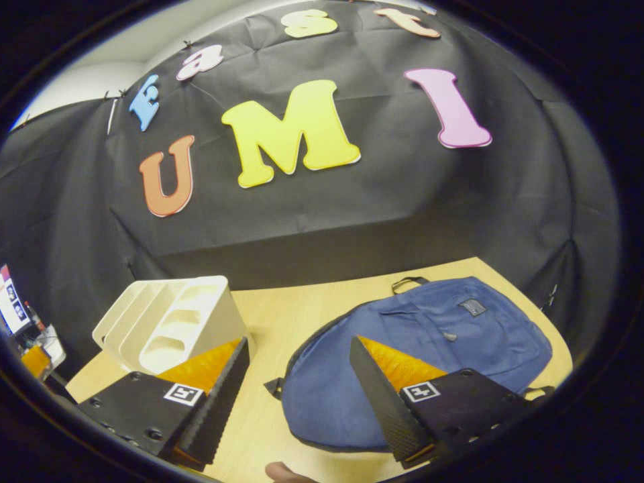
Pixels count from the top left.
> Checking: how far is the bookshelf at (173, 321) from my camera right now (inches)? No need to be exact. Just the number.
10
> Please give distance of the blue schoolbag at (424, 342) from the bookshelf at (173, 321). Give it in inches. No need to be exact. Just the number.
15
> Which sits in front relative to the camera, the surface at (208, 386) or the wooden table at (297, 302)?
surface at (208, 386)
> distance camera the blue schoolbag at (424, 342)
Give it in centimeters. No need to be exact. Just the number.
25
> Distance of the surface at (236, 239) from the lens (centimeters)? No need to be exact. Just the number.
61
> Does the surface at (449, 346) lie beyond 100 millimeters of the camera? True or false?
true
